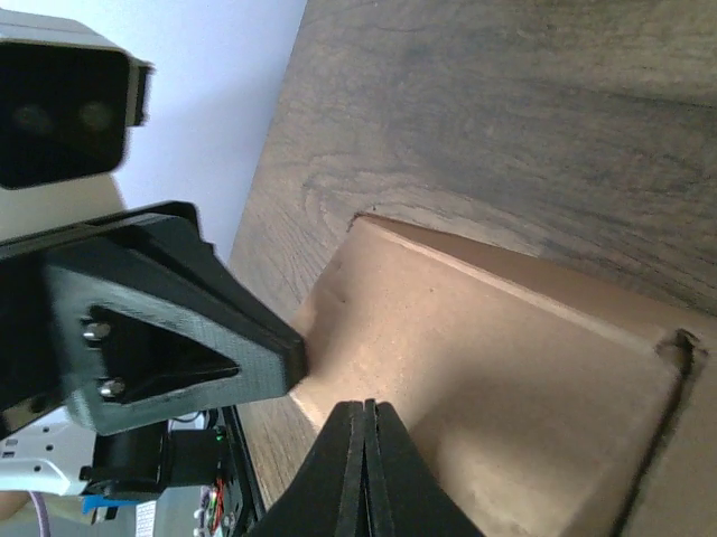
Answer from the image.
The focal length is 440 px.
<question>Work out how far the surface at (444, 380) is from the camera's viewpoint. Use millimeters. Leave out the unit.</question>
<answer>97</answer>
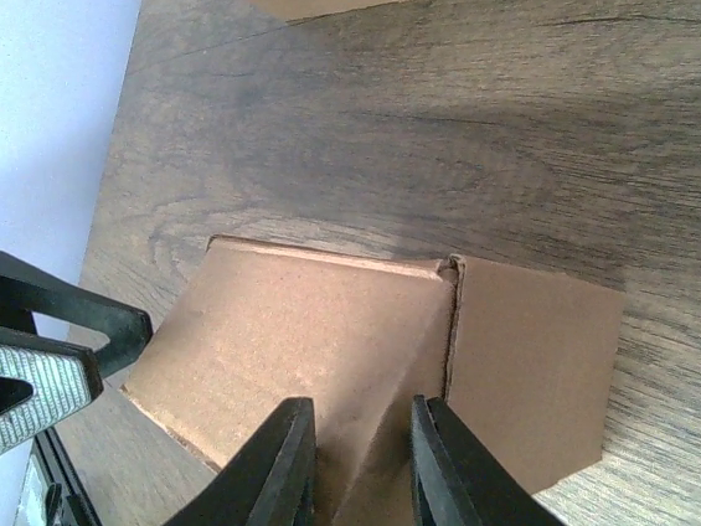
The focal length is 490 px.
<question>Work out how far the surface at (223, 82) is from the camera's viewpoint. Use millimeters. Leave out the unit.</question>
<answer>415</answer>
